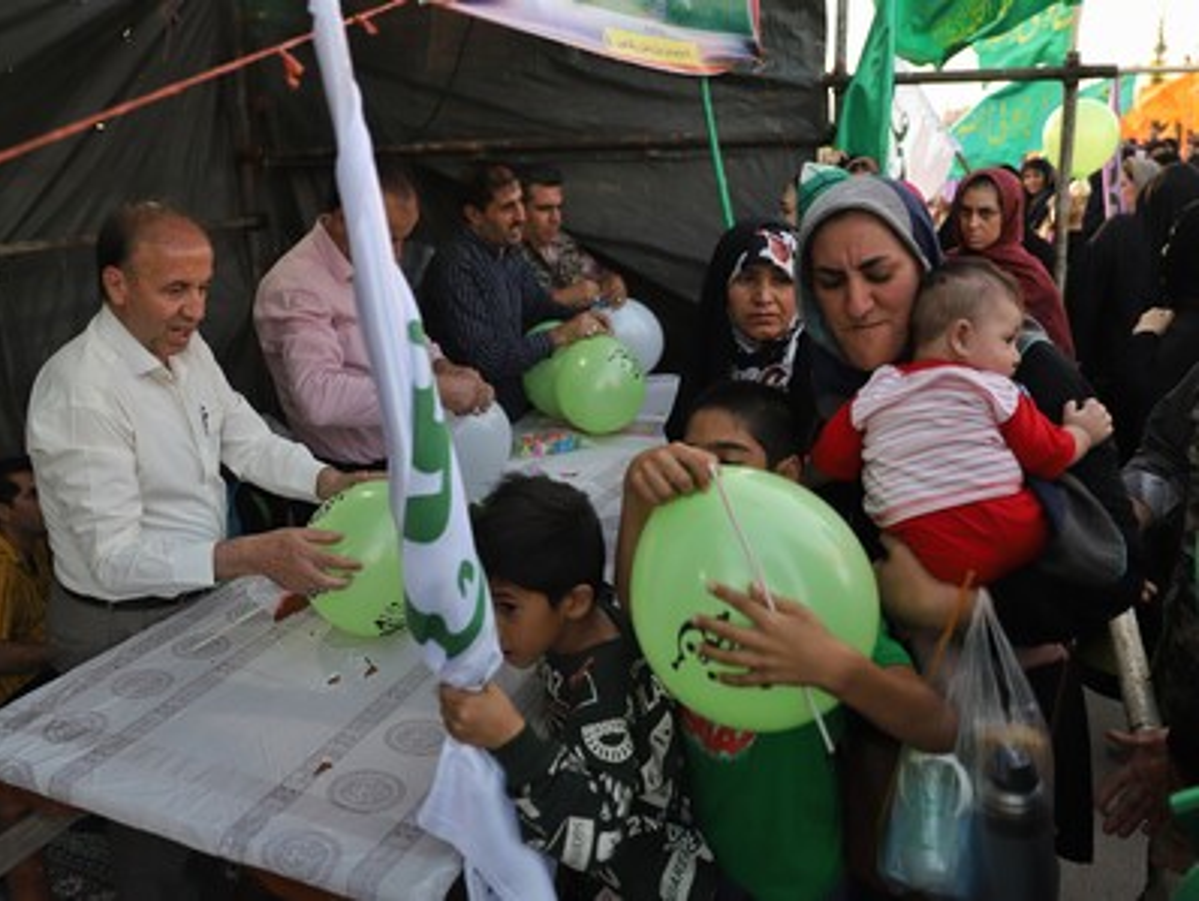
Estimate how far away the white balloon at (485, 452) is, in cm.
305.3
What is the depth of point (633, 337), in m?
4.330
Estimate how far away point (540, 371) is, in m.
3.842
